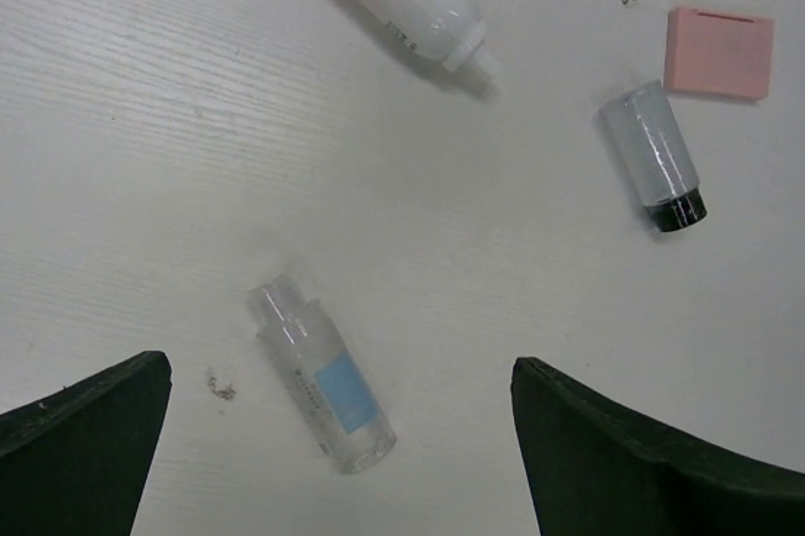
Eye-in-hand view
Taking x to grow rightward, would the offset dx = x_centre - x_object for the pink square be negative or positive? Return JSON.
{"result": "negative"}
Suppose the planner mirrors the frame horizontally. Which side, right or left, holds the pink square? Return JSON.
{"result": "left"}
